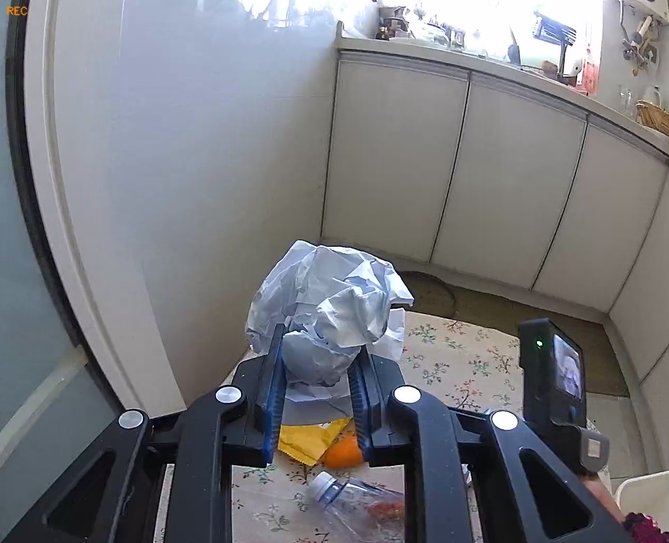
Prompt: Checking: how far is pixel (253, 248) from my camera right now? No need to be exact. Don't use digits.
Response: sixty-nine centimetres

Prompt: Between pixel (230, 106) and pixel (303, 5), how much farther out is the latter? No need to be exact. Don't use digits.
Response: seven centimetres

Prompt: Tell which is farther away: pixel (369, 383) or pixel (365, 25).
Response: pixel (365, 25)

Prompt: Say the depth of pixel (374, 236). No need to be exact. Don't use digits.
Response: one hundred nine centimetres

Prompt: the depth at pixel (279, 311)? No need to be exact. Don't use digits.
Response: thirteen centimetres

